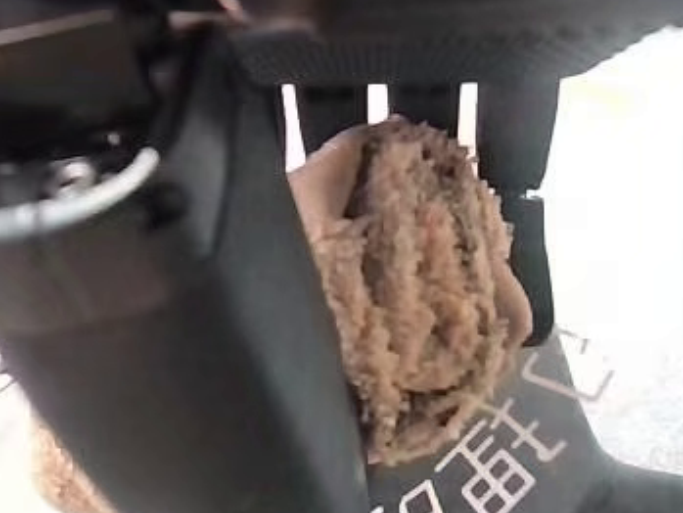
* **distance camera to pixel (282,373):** 2.8 inches
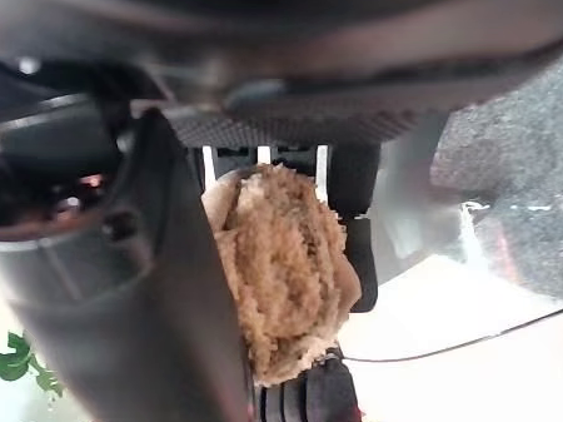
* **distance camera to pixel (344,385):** 6.8 inches
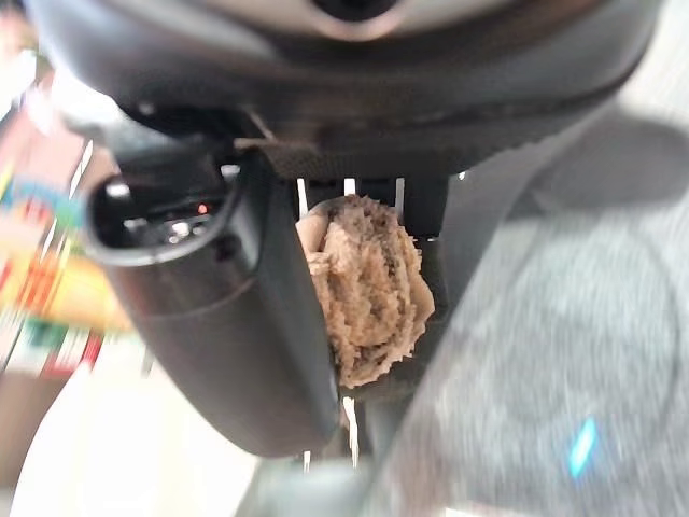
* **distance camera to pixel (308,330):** 2.9 inches
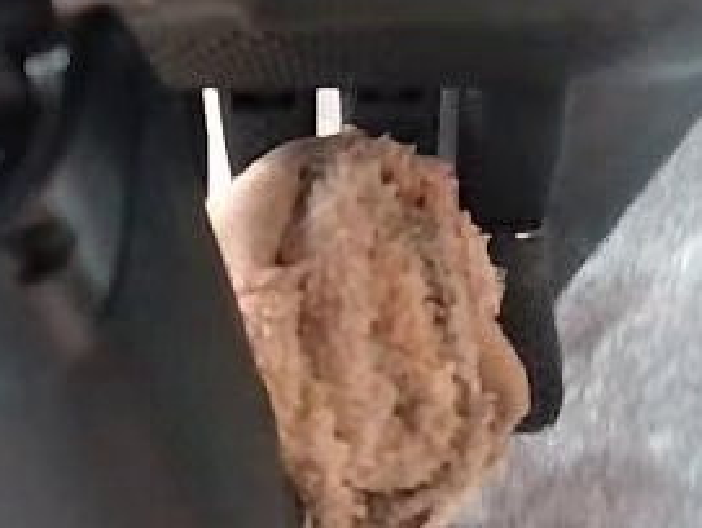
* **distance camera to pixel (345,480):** 3.2 inches
